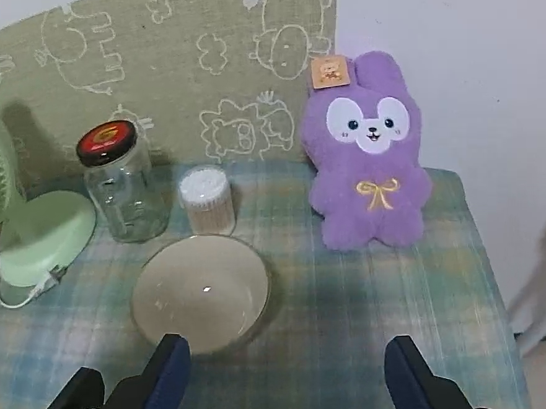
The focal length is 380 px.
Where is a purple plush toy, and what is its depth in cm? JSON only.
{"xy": [359, 132], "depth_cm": 37.5}
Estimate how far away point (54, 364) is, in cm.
34.7
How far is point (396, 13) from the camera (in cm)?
36.0
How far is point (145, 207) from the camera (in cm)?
42.0
